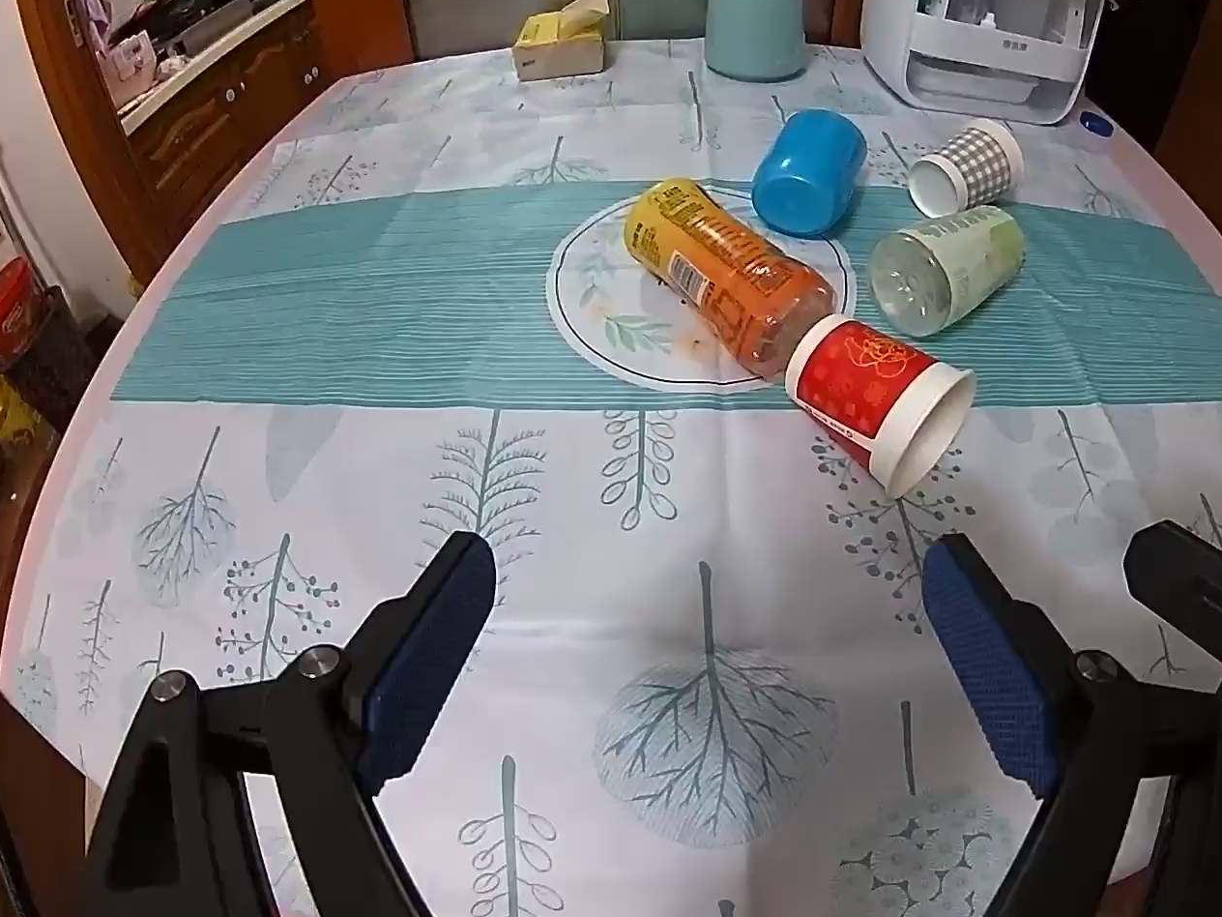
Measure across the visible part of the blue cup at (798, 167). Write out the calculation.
Physical size ≈ 7.0 cm
Edge pixels: (767, 150), (853, 199)
Size in pixels = √((853 − 767)² + (199 − 150)²) = 99 px
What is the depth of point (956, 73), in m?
0.547
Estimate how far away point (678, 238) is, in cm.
33.0
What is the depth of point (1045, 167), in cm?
52.4
